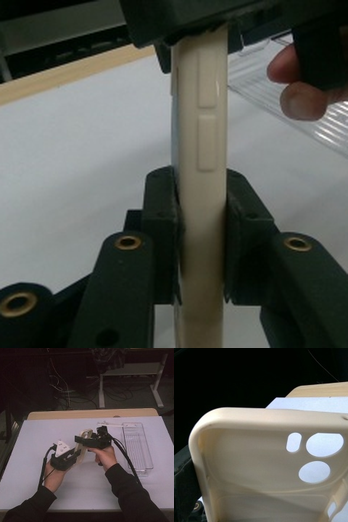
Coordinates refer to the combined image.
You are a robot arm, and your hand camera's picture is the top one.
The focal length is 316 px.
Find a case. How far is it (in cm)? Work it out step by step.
Pixel: (203, 145)
Opposite edges: (177, 187), (225, 187)
Span in the image = 225 - 177 = 48 px
True span ~ 1.3 cm
Distance = focal length * true span / span in the image = 316 * 1.3 / 48 = 8.6 cm
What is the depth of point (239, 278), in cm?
8.1
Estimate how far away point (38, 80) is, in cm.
43.0
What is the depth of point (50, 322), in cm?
5.6
